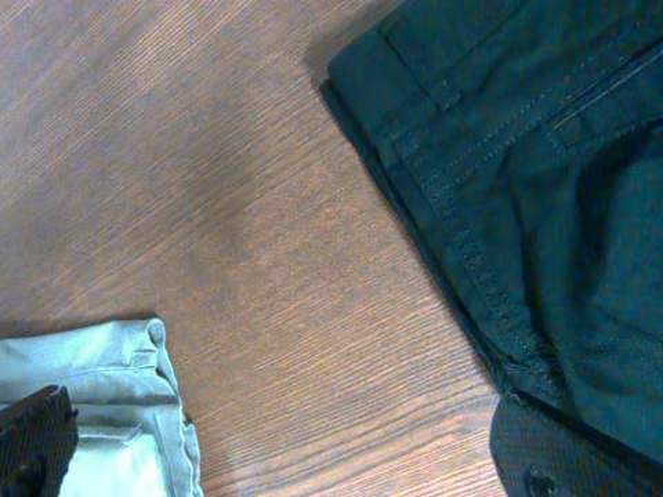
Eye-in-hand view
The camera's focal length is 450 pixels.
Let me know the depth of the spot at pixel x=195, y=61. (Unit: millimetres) 278mm
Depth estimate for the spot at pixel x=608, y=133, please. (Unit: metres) 0.213m
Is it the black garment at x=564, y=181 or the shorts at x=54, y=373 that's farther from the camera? The shorts
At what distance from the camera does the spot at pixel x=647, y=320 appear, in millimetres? 212mm
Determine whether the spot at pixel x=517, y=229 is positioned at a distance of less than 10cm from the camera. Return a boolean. False
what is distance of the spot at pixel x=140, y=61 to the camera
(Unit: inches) 11.4in
